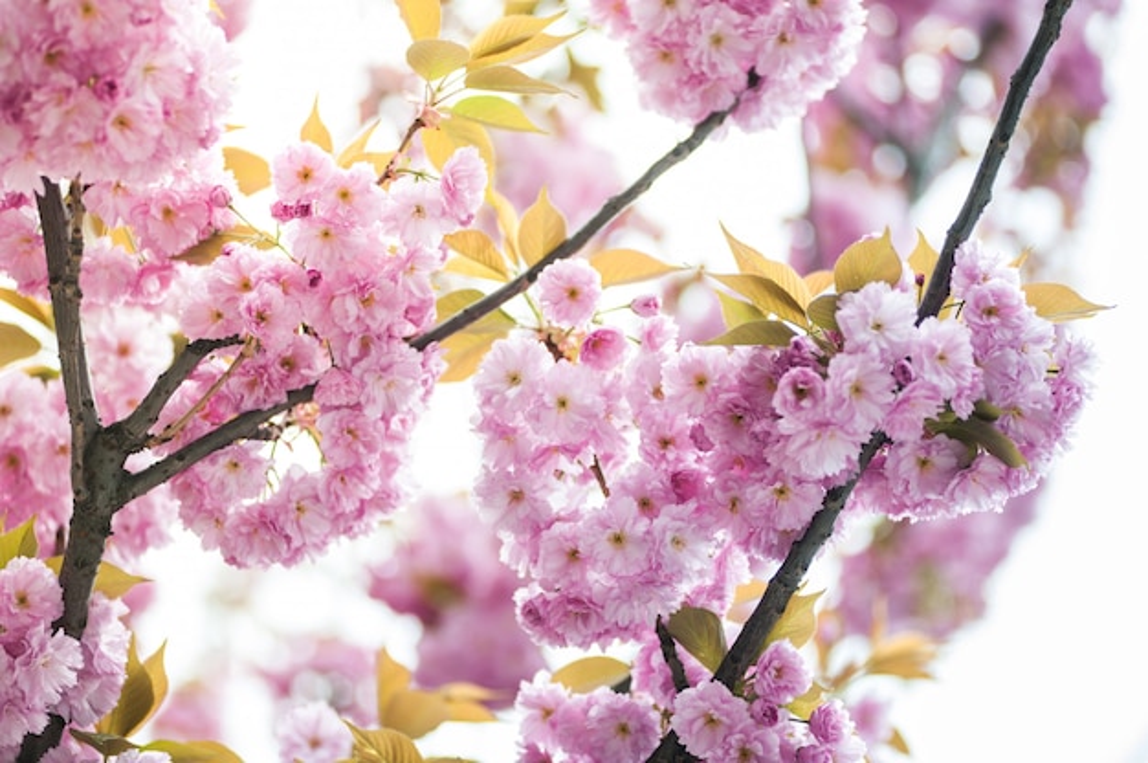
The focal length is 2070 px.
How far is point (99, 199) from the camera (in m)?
1.258
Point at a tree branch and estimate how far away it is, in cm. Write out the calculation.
Pixel: (587, 228)
Endpoints: (419, 349), (760, 81)
Size in the image = √((760 − 419)² + (349 − 81)²) = 434 px
True size ≈ 27.2 cm
Depth = focal length × true size ÷ size in the image = 2070 × 27.2 ÷ 434 = 129.7 cm
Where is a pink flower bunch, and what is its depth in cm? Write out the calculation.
Pixel: (756, 444)
Endpoints: (486, 516), (1081, 351)
Size in the image = √((1081 − 486)² + (516 − 351)²) = 617 px
True size ≈ 37.2 cm
Depth = focal length × true size ÷ size in the image = 2070 × 37.2 ÷ 617 = 124.8 cm
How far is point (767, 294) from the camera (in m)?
1.258
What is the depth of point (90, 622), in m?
1.280
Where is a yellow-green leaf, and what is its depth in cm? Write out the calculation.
Pixel: (508, 81)
Endpoints: (466, 76), (565, 90)
Size in the image = √((565 − 466)² + (90 − 76)²) = 100 px
True size ≈ 6.2 cm
Depth = focal length × true size ÷ size in the image = 2070 × 6.2 ÷ 100 = 128.3 cm
